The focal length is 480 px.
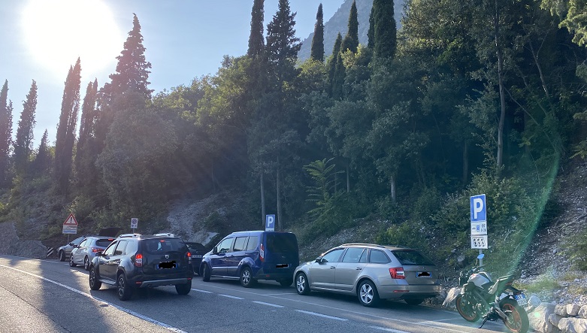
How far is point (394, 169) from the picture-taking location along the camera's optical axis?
26.2 metres

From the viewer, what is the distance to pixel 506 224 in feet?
62.5

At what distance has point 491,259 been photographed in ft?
55.5

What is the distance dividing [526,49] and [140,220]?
31.1 m

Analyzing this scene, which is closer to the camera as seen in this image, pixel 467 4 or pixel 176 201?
pixel 467 4

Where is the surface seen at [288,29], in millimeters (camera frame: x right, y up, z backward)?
(-411, 10683, -37594)

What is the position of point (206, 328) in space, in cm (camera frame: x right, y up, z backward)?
(-167, -310, -920)

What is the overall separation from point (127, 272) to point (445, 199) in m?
17.5

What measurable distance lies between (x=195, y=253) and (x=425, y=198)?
11.6 m

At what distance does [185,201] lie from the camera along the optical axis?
144ft

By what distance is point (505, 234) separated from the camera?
60.7 feet

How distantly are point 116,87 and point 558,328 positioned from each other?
44.2m

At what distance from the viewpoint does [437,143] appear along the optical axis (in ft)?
93.0

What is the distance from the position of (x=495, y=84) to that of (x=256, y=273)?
15555mm

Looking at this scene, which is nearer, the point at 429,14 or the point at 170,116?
the point at 429,14

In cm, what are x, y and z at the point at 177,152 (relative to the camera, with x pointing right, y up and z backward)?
(-1020, 119, -4241)

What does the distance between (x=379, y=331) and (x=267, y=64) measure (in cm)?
2920

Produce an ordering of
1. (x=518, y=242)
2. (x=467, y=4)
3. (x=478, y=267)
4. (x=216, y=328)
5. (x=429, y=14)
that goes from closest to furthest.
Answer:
(x=216, y=328)
(x=478, y=267)
(x=518, y=242)
(x=467, y=4)
(x=429, y=14)

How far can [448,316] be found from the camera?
11.6 m

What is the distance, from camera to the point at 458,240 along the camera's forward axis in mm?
19672

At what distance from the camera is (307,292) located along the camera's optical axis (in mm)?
14930

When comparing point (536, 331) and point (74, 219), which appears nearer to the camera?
point (536, 331)

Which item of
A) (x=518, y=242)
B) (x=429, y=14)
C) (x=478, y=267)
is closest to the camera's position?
(x=478, y=267)
